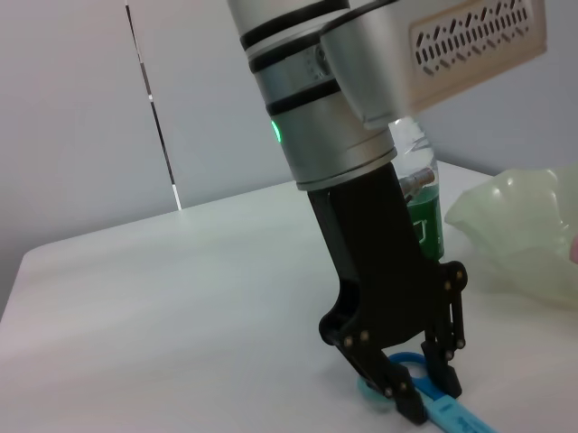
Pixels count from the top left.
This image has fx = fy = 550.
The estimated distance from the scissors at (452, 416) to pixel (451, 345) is 0.038 metres.
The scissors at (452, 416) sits 0.305 metres from the camera.
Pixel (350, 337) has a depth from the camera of 0.276 metres.
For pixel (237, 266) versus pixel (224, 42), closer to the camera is pixel (237, 266).
